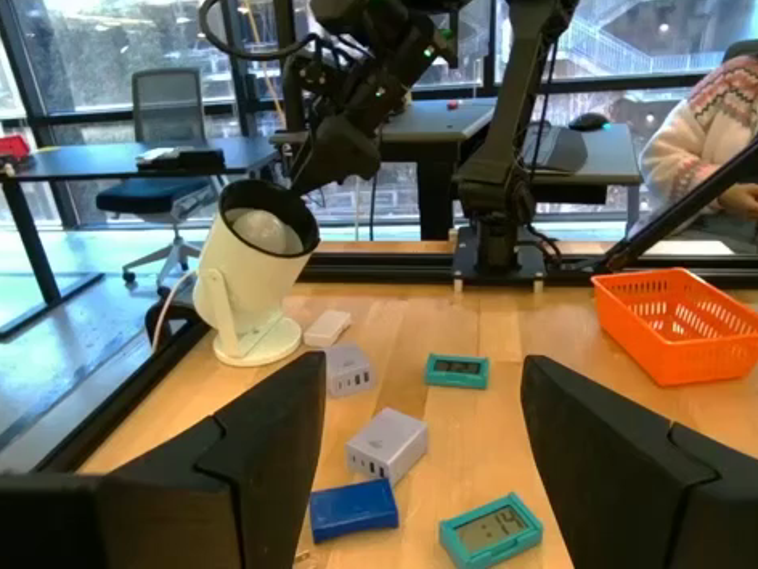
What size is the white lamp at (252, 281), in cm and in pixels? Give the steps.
True span ~ 20.4 cm
Endpoints: (237, 366), (271, 184)
Span in pixels = sqrt((271 - 237)**2 + (366 - 184)**2) = 185 px
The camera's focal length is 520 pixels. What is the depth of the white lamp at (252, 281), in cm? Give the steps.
Distance from the camera = focal length * true span / span in pixels = 520 * 20.4 / 185 = 57.3 cm
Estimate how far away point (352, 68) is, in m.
0.499
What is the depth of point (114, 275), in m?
3.155
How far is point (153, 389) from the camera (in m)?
0.549
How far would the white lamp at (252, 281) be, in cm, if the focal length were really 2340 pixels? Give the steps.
Distance from the camera = focal length * true span / span in pixels = 2340 * 20.4 / 185 = 258.0 cm
